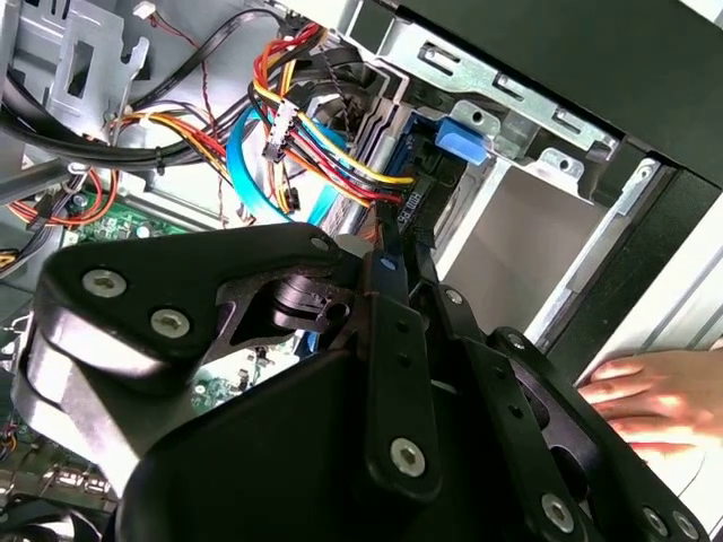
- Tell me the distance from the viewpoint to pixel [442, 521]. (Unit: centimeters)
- 6.6 centimeters
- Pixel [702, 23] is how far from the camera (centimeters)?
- 12.7 centimeters
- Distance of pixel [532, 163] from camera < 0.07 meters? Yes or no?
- No
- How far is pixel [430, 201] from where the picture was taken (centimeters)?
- 16.3 centimeters
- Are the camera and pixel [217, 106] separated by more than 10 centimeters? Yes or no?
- Yes
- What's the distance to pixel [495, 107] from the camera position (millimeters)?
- 148 millimeters
